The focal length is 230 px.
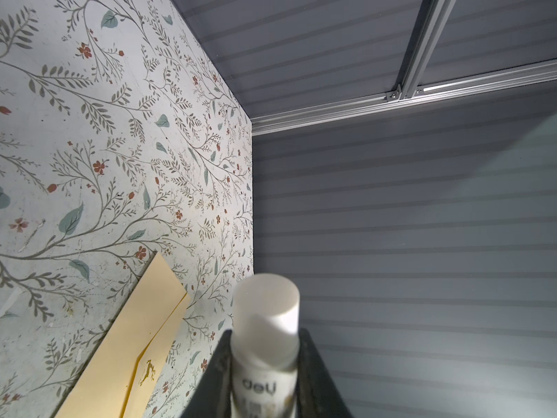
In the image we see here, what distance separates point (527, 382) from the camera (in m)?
0.52

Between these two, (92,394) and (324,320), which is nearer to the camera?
(92,394)

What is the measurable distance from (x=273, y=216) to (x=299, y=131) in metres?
0.27

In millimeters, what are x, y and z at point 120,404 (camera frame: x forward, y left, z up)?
(243, 171, -198)

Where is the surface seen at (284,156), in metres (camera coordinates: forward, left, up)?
(0.755, -0.018, 0.156)

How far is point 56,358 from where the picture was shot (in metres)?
0.19

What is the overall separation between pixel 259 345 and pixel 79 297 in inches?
9.21

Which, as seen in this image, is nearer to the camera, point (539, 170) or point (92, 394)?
point (92, 394)

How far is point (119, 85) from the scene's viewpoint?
0.892 feet

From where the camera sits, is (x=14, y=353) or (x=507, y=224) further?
(x=507, y=224)

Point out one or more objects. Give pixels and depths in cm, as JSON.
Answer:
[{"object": "white stick", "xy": [266, 300], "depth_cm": 7.6}]

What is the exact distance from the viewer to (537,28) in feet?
1.68

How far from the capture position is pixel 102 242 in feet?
0.78

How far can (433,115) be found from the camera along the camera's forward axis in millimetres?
668

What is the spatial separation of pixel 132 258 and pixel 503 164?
812 millimetres

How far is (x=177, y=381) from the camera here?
0.33 meters

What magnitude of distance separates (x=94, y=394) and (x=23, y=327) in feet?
0.32

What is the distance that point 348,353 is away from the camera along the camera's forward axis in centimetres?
60.8
